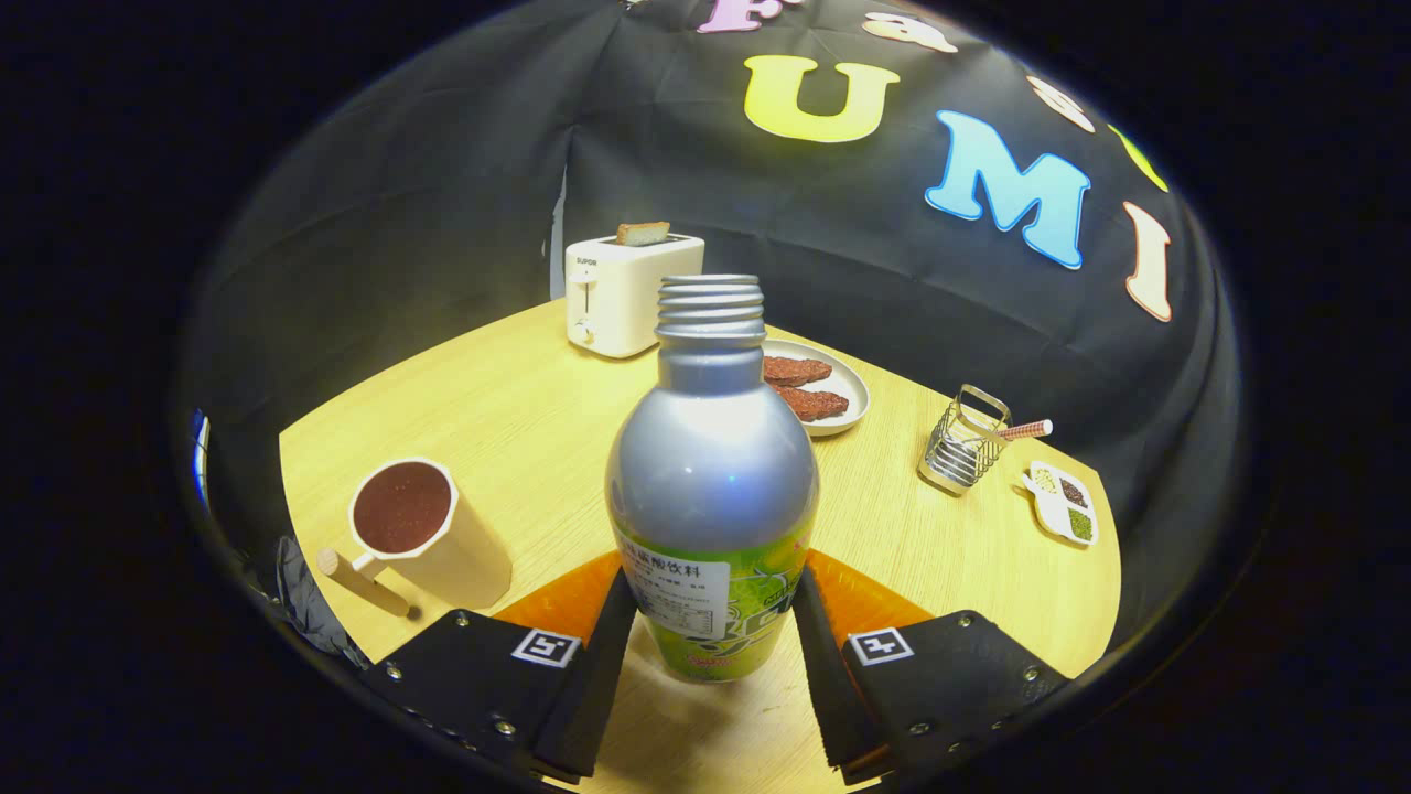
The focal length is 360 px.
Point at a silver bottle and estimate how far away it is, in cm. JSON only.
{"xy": [713, 475], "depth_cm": 8.1}
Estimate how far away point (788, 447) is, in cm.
8.9
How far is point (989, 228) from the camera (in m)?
0.406
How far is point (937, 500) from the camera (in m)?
0.319
